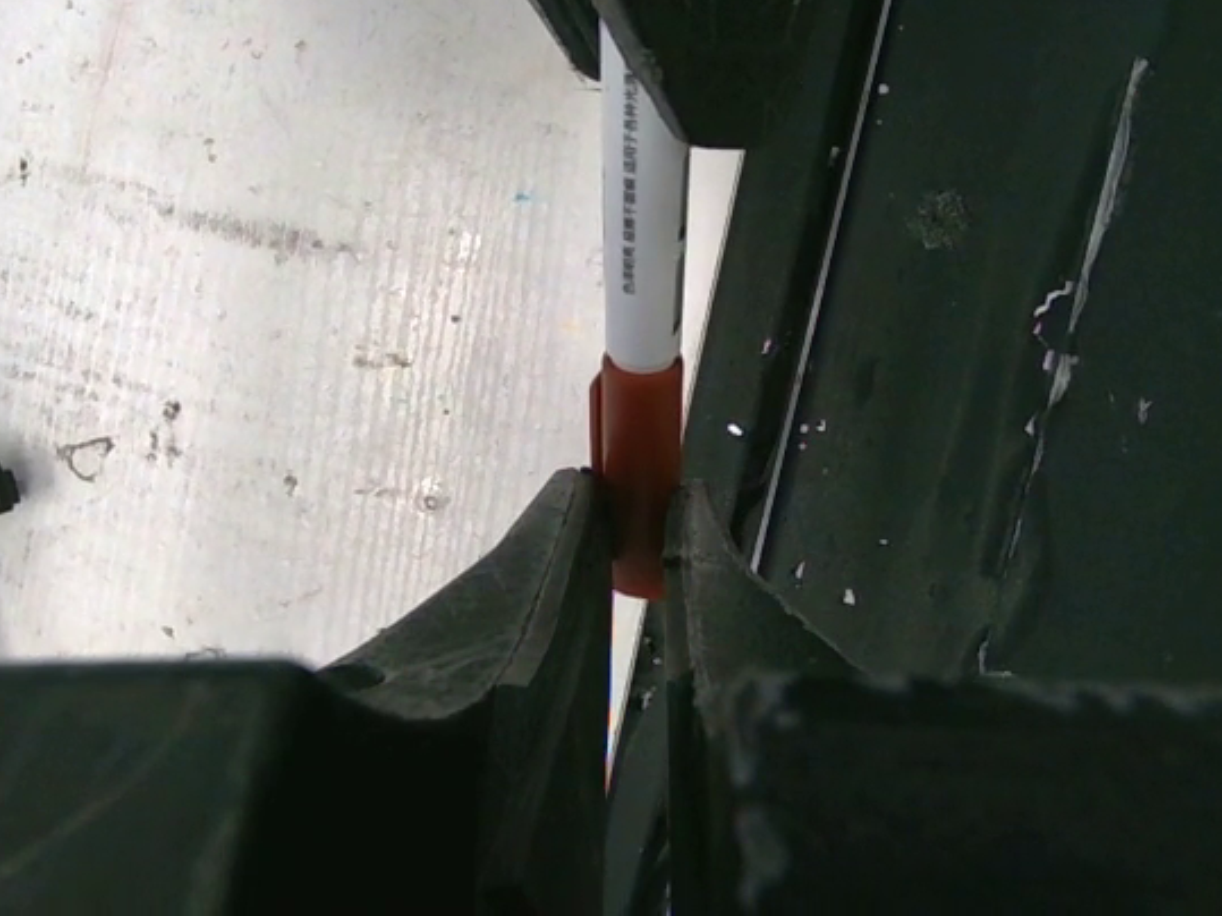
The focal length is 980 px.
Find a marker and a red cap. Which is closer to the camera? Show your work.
Marker: pixel (645, 155), depth ≈ 10.9 cm
Red cap: pixel (631, 395), depth ≈ 13.0 cm
Depths: 10.9 < 13.0
Closer: marker
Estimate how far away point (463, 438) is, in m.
0.249
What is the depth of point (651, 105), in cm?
10.6
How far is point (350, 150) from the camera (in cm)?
24.2
